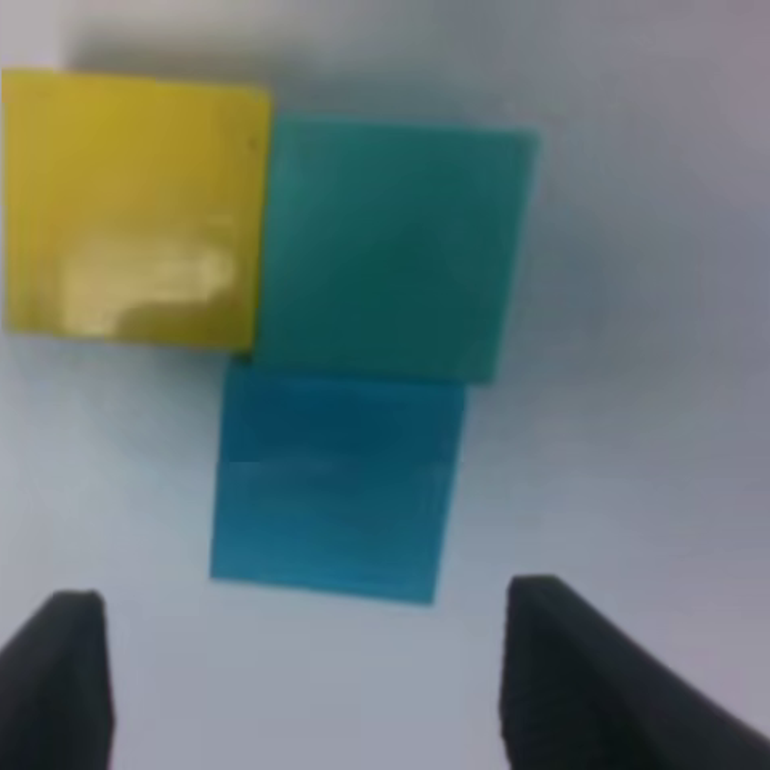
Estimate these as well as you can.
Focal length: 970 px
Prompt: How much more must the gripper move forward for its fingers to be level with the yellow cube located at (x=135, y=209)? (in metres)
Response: Roughly 0.047 m.

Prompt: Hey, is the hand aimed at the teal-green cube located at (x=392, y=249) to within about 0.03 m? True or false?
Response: False

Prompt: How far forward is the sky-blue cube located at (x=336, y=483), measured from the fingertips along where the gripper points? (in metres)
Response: About 0.040 m, forward only.

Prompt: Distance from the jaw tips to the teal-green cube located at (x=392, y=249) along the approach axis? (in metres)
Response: Around 0.044 m to go.

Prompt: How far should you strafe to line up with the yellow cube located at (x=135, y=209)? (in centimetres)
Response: 2.0 cm left.

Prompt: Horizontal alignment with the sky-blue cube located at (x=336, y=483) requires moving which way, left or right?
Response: Confirmed: right.

